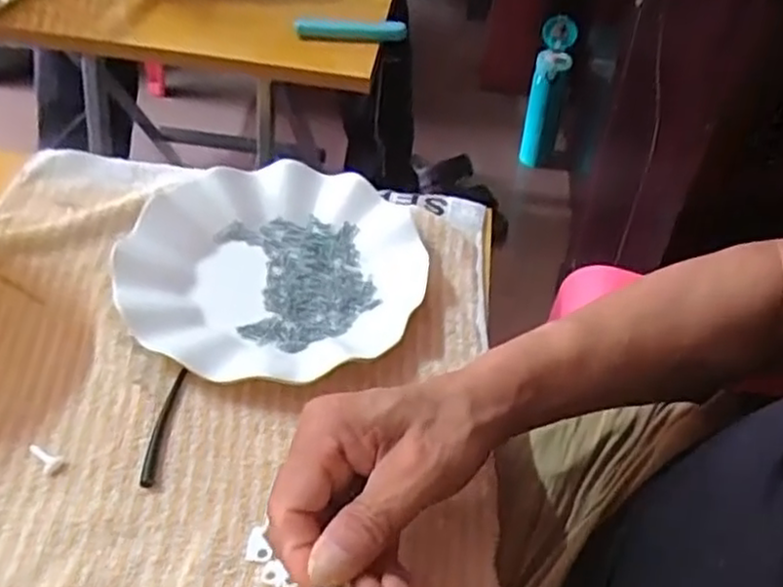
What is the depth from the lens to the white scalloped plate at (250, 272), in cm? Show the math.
Edges: (110, 272), (428, 272)
Real size across the view ≈ 20.0 cm
Apparent size = 428 - 110 = 318 px
Focal length ≈ 710 px
Depth = focal length · real size / apparent size = 710 · 20.0 / 318 = 44.7 cm
